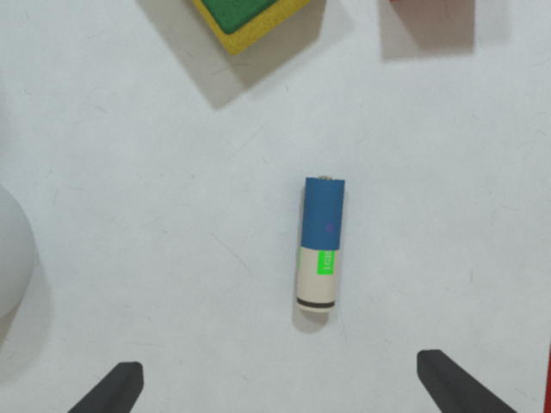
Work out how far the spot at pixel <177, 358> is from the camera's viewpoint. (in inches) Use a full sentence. The distance between the camera and the spot at pixel <177, 358> comes out to 9.4 in.
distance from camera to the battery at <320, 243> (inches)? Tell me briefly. The depth at the battery at <320, 243> is 8.5 in.
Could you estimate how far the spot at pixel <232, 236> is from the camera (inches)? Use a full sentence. Seen from the camera, the spot at pixel <232, 236> lies at a depth of 9.2 in.
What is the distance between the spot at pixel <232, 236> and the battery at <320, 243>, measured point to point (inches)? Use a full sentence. Measured in 3D, the distance from the spot at pixel <232, 236> to the battery at <320, 243> is 2.0 in.
